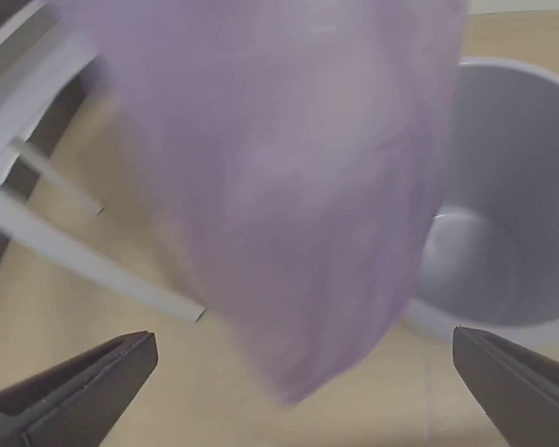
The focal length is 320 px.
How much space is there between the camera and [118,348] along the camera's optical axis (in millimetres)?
78

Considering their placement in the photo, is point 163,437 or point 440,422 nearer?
point 440,422

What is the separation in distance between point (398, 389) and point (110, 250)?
0.559 metres

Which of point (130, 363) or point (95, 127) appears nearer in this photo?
point (130, 363)

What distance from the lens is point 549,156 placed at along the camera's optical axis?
0.239m

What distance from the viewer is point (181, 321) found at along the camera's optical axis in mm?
492

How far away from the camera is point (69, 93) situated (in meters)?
0.931

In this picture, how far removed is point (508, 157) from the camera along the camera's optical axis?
28.4cm

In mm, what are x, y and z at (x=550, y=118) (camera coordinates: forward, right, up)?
(216, 236, 84)

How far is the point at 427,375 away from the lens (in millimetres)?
350

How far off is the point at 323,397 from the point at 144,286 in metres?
0.253

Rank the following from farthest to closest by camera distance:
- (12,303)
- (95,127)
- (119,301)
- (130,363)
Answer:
(95,127)
(12,303)
(119,301)
(130,363)

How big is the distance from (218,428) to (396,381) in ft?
0.782

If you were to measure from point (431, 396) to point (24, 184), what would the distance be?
1.081m

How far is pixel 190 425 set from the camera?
0.416 m

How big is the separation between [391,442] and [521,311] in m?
0.209

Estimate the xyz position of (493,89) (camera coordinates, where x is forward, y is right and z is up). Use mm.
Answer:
(236, 191, 114)

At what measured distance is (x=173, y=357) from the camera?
469mm

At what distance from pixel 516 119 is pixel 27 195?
1.124 meters

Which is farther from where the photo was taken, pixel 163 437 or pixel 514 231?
pixel 163 437

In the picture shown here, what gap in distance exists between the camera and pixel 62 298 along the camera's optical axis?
60.3 centimetres

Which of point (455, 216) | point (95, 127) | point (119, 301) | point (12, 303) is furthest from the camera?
point (95, 127)

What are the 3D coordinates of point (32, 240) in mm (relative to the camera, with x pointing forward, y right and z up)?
(243, -213, -21)
